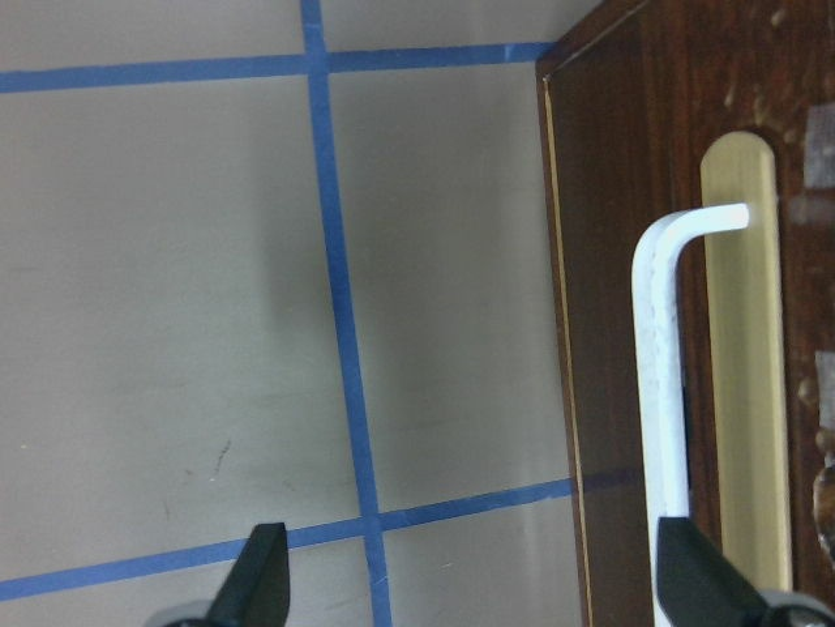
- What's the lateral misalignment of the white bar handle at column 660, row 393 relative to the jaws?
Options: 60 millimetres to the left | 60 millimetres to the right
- 60 millimetres to the right
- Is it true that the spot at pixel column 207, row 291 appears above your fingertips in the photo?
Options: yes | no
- yes
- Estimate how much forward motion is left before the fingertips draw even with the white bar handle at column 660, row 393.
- 26 millimetres.
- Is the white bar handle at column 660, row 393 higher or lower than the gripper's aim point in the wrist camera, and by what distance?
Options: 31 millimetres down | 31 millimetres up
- 31 millimetres up
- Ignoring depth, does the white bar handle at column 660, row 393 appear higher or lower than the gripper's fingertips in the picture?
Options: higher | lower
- higher
